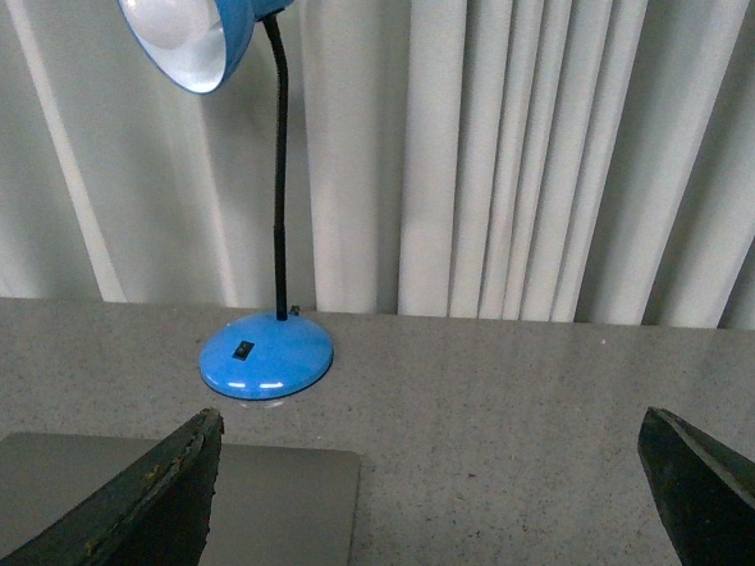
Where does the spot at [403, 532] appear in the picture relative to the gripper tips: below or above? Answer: Below
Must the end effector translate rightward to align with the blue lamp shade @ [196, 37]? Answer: No
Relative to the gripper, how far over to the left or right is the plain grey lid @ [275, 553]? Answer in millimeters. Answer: 81 mm left
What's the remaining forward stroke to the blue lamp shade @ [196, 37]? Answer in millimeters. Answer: 338 mm
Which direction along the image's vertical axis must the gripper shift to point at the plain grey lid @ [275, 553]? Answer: Down
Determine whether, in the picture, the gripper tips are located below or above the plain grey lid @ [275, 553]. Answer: Above
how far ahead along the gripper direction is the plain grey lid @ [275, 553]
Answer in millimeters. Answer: 142 mm
